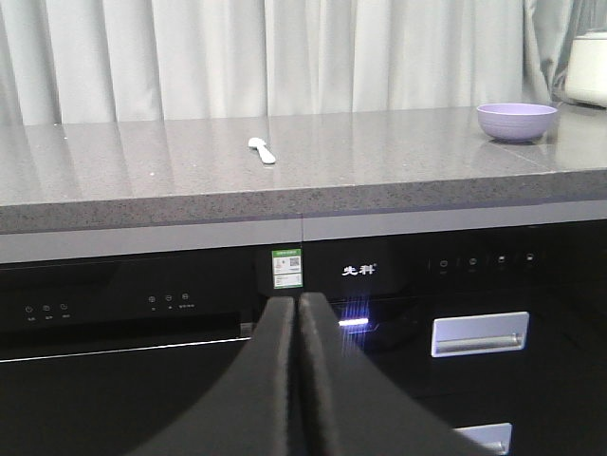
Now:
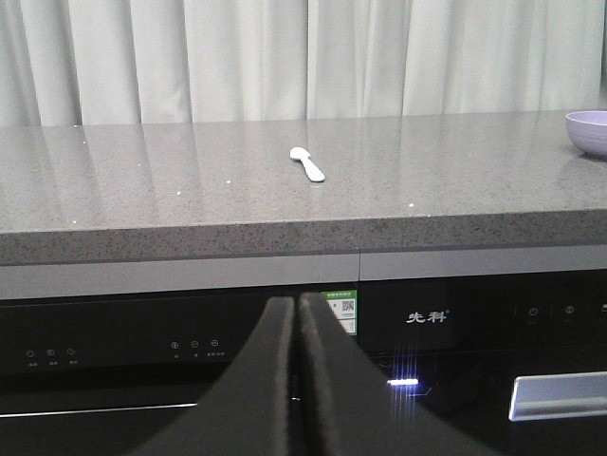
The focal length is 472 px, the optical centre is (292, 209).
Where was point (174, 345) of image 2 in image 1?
[151, 299]
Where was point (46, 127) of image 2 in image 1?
[29, 126]
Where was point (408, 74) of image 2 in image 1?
[355, 75]
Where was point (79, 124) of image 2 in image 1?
[59, 123]
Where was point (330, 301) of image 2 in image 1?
[279, 258]
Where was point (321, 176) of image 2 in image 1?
[273, 159]
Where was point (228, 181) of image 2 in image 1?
[194, 165]
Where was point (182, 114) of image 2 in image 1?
[154, 113]
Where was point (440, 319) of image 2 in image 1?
[369, 271]
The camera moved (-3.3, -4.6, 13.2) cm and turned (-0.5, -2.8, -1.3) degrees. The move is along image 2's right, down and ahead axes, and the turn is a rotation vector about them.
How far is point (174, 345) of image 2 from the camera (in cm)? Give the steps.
Match in image 1: (151, 299)
Lens distortion: small
Corrected for the turn = (151, 299) rotated by (0.5, 2.8, 1.3) degrees = (174, 291)
Disparity in y = 291 − 345 = -54 px
Pixels from centre = 291 − 209 = 82 px
Depth = (focal length × move down − pixels from centre × move ahead) ÷ disparity = (472 × (-4.6) − 82 × 13.2) ÷ (-54) = (-2171.2 − 1082.4) ÷ (-54) = -3253.6 ÷ (-54) = 60.3 cm
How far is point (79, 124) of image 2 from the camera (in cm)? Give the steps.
Match in image 1: (59, 123)
Lens distortion: small
Corrected for the turn = (59, 123) rotated by (0.5, 2.8, 1.3) degrees = (89, 116)
Disparity in x = 89 − 79 = 10 px
Pixels from centre = 89 − 292 = -203 px
Depth = (focal length × move right − pixels from centre × move ahead) ÷ disparity = (472 × (-3.3) − (-203) × 13.2) ÷ 10 = (-1557.6 − (-2679.6)) ÷ 10 = 1122 ÷ 10 = 112.2 cm
